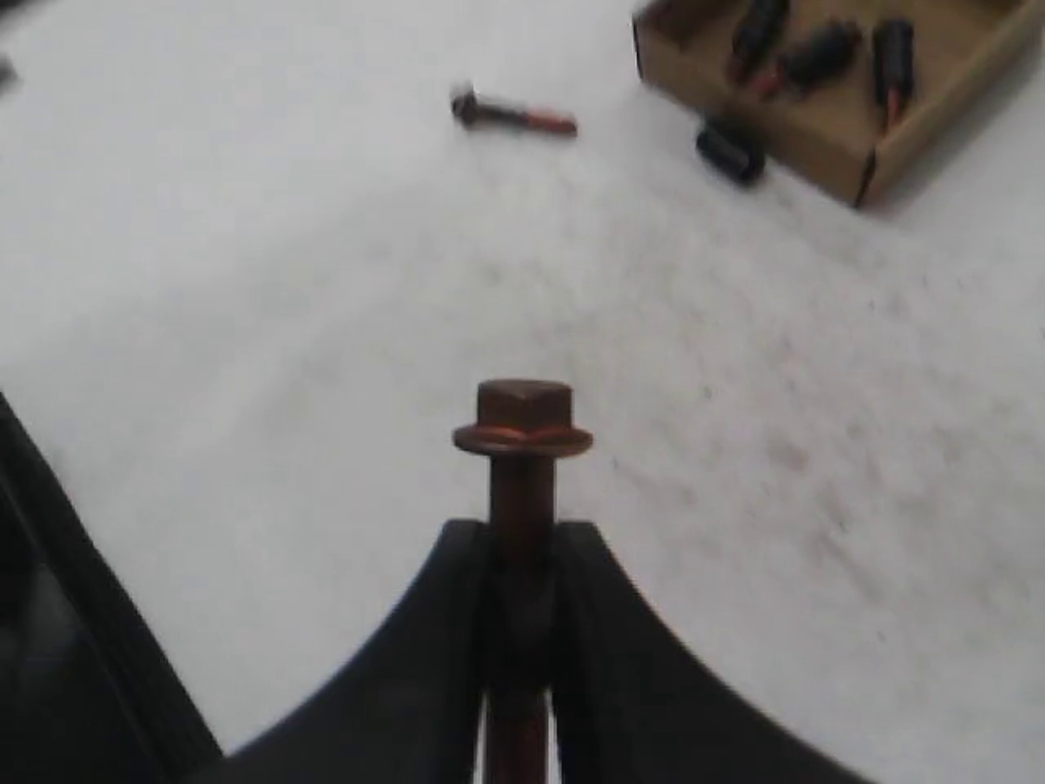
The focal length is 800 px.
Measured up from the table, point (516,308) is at 0.000 meters.
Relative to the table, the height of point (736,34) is 0.020 meters.
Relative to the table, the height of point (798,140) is 0.030 meters.
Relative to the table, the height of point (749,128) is 0.020 meters.
